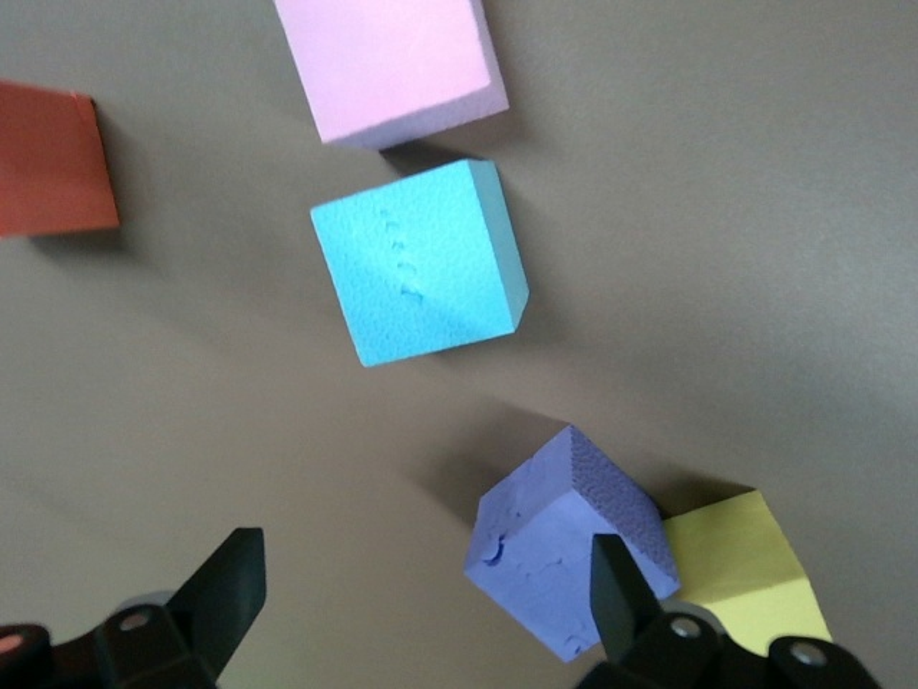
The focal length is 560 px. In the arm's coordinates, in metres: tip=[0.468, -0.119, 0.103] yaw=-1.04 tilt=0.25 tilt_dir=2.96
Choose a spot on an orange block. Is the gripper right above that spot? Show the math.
Orange block: pixel (49, 158)
Where the gripper would land: (480, 416)
Error right in the image ≈ -0.180 m
Error up in the image ≈ 0.122 m
Image right, in the arm's axes = (cos(yaw), sin(yaw)) = (cos(-1.04), sin(-1.04)) = (0.506, -0.862)
Image up, in the arm's axes = (-sin(yaw), cos(yaw)) = (0.862, 0.506)
Move = error right × image right + error up × image up = -0.180 × (0.506, -0.862) + 0.122 × (0.862, 0.506) = (0.014, 0.217) m
Target = tip + move = (0.468, -0.119) + (0.014, 0.217) = (0.482, 0.098) m
Length of the move = √(0.014² + 0.217²) = 0.217 m
Lined up (within 0.02 m)? 0.217 ≥ 0.02, so no
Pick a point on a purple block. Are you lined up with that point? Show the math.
Purple block: pixel (554, 538)
Where the gripper would land: (480, 416)
Error right in the image ≈ 0.037 m
Error up in the image ≈ -0.025 m
Image right, in the arm's axes = (cos(yaw), sin(yaw)) = (cos(-1.04), sin(-1.04)) = (0.506, -0.862)
Image up, in the arm's axes = (-sin(yaw), cos(yaw)) = (0.862, 0.506)
Move = error right × image right + error up × image up = 0.037 × (0.506, -0.862) + (-0.025) × (0.862, 0.506) = (-0.003, -0.045) m
Target = tip + move = (0.468, -0.119) + (-0.003, -0.045) = (0.465, -0.164) m
Length of the move = √((-0.003)² + (-0.045)²) = 0.045 m
Lined up (within 0.02 m)? 0.045 ≥ 0.02, so no
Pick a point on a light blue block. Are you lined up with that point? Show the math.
Light blue block: pixel (418, 267)
Where the gripper would land: (480, 416)
Error right in the image ≈ -0.012 m
Error up in the image ≈ 0.080 m
Image right, in the arm's axes = (cos(yaw), sin(yaw)) = (cos(-1.04), sin(-1.04)) = (0.506, -0.862)
Image up, in the arm's axes = (-sin(yaw), cos(yaw)) = (0.862, 0.506)
Move = error right × image right + error up × image up = -0.012 × (0.506, -0.862) + 0.080 × (0.862, 0.506) = (0.063, 0.051) m
Target = tip + move = (0.468, -0.119) + (0.063, 0.051) = (0.531, -0.068) m
Length of the move = √(0.063² + 0.051²) = 0.081 m
Lined up (within 0.02 m)? 0.081 ≥ 0.02, so no
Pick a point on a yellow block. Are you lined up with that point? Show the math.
Yellow block: pixel (748, 566)
Where the gripper would land: (480, 416)
Error right in the image ≈ 0.115 m
Error up in the image ≈ -0.041 m
Image right, in the arm's axes = (cos(yaw), sin(yaw)) = (cos(-1.04), sin(-1.04)) = (0.506, -0.862)
Image up, in the arm's axes = (-sin(yaw), cos(yaw)) = (0.862, 0.506)
Move = error right × image right + error up × image up = 0.115 × (0.506, -0.862) + (-0.041) × (0.862, 0.506) = (0.023, -0.120) m
Target = tip + move = (0.468, -0.119) + (0.023, -0.120) = (0.491, -0.239) m
Length of the move = √(0.023² + (-0.120)²) = 0.122 m
Lined up (within 0.02 m)? 0.122 ≥ 0.02, so no
